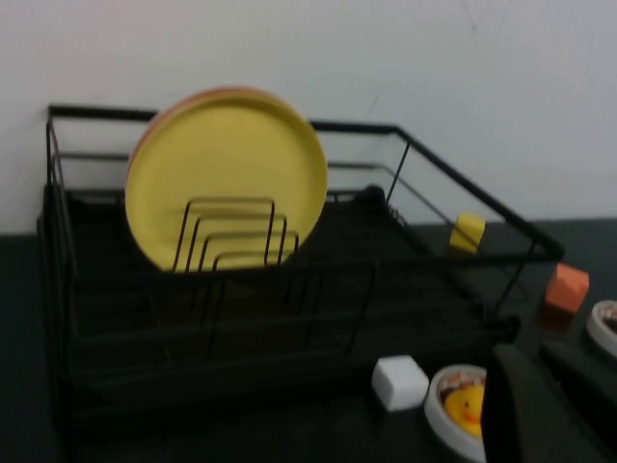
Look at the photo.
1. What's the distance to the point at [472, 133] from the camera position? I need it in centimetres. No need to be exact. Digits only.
75
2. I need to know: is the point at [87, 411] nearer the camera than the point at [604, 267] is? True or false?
True.
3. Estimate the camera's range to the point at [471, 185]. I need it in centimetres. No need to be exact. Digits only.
63
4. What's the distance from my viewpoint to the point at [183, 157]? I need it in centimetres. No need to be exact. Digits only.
53
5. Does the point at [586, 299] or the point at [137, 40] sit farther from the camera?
point at [586, 299]
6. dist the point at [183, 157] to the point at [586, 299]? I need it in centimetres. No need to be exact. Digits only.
52
